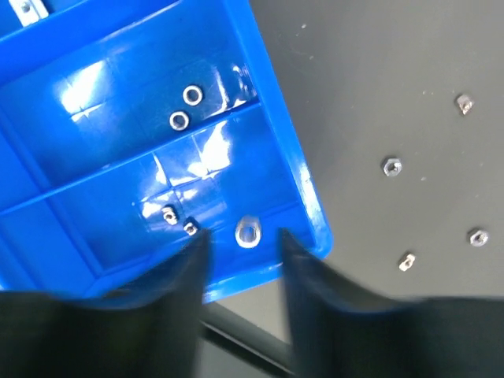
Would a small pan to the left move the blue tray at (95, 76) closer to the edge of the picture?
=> no
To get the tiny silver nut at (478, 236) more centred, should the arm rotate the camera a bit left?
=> no
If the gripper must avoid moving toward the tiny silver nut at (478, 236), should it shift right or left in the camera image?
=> left
